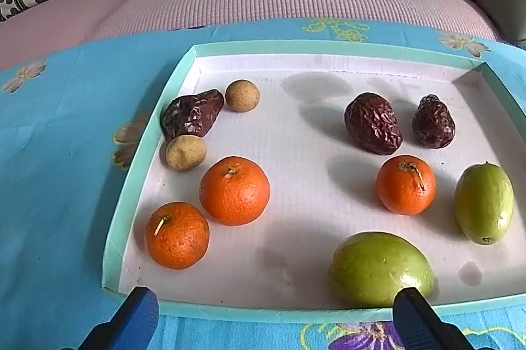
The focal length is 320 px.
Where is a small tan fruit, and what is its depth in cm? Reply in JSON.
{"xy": [241, 95], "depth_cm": 22.6}
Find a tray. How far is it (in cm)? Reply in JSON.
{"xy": [264, 269], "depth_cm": 16.9}
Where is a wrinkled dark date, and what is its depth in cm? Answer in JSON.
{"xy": [191, 114], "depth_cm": 20.1}
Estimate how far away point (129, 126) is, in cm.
24.9
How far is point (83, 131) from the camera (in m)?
0.249
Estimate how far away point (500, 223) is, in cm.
14.6
